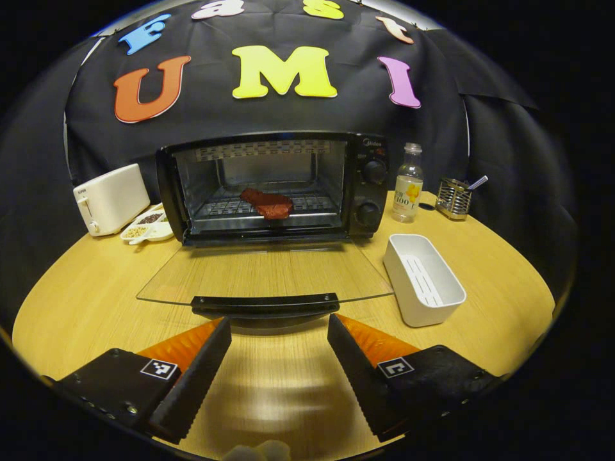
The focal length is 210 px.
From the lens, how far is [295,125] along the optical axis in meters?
0.56

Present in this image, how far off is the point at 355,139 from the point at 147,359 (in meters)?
0.31

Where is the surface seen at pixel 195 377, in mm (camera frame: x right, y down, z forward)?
(-50, 80, 61)

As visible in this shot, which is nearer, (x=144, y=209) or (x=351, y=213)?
(x=351, y=213)

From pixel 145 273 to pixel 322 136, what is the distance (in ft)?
1.15

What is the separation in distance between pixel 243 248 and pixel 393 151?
2.126ft

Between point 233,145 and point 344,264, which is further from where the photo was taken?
point 344,264

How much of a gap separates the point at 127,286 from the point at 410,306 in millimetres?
377

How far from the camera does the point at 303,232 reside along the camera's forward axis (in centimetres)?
30.7

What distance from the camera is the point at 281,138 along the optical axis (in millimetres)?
234

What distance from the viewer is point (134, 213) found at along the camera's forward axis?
403mm

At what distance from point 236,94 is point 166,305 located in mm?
657

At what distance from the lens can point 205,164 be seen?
0.34 metres

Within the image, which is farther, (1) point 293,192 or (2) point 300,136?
(1) point 293,192

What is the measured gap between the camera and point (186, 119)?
18.30 inches

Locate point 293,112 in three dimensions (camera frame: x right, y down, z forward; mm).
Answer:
(-29, -418, 539)

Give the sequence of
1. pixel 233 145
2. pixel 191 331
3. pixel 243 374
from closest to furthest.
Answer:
pixel 191 331
pixel 243 374
pixel 233 145

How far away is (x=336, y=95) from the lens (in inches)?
21.11

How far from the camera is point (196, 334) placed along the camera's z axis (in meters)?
0.10

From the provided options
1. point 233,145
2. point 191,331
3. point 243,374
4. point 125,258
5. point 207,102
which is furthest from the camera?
point 207,102

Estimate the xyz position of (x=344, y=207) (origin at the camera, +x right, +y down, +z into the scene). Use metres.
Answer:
(0.055, -0.039, 0.295)

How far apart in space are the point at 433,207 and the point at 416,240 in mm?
303

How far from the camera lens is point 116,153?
418mm
